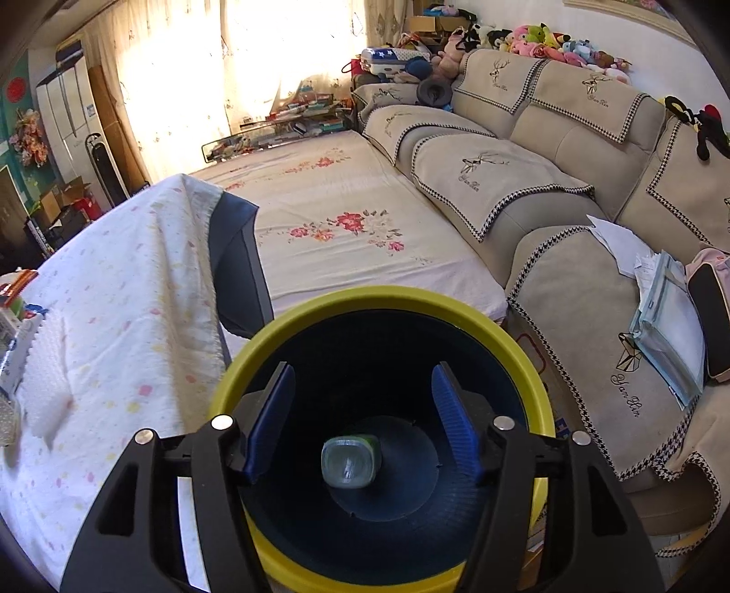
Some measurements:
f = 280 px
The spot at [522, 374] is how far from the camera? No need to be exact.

17 cm

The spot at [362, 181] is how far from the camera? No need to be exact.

132 cm

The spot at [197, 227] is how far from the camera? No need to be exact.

28 cm

